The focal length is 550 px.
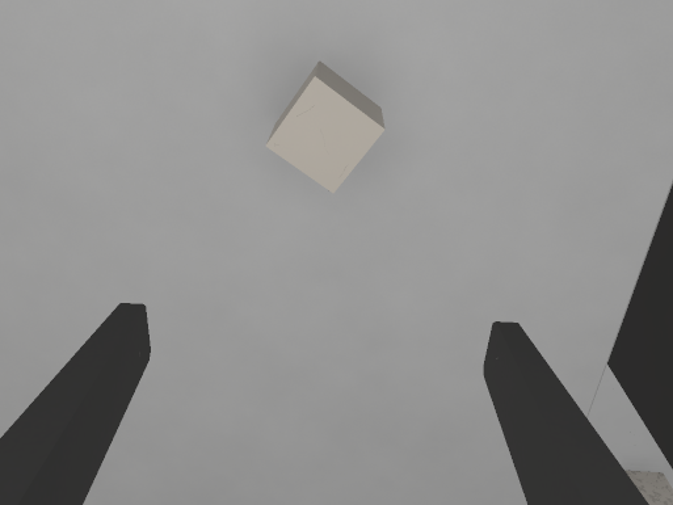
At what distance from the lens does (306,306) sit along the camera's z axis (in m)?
0.31

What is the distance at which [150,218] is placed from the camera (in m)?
0.29

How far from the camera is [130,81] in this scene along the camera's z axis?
0.839 ft

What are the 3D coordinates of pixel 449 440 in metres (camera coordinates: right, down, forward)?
(0.072, 0.121, 0.360)

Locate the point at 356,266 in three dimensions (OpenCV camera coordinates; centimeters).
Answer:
(1.0, 0.8, 30.0)

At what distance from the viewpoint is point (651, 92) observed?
0.25 meters

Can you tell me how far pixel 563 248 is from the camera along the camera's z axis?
0.29 meters

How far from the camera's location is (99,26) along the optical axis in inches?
9.63

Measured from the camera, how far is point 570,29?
9.50 inches

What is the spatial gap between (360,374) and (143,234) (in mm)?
150

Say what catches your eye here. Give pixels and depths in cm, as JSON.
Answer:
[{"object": "block", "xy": [327, 127], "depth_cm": 22.8}]

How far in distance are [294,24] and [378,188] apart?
0.284 feet

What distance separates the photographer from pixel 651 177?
0.27m
